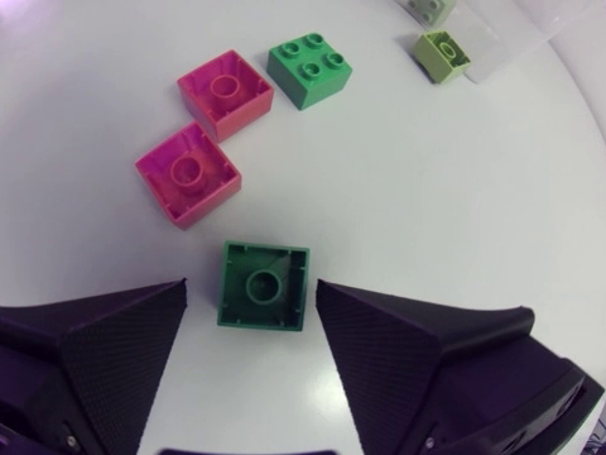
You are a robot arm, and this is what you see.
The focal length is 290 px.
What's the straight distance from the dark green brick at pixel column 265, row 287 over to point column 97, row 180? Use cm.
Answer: Approx. 9.6 cm
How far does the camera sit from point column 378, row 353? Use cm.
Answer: Approx. 7.0 cm
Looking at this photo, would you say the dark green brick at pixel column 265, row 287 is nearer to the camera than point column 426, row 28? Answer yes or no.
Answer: Yes
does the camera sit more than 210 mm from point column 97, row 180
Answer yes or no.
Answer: No
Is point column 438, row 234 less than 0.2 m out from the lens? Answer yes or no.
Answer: Yes
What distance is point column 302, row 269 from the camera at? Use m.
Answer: Approx. 0.107 m
